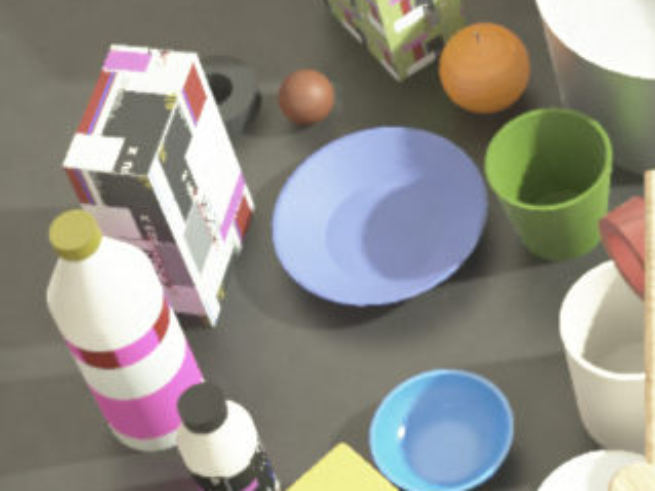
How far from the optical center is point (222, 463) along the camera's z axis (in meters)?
1.560

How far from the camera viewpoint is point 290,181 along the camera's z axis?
1.754m

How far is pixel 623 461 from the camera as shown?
61.52 inches

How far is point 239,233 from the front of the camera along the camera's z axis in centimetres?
175.2

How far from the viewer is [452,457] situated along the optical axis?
5.323 feet

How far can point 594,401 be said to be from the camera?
1564mm

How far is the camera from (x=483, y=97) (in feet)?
5.740

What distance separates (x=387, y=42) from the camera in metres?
1.785

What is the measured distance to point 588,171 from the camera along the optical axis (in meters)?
1.702
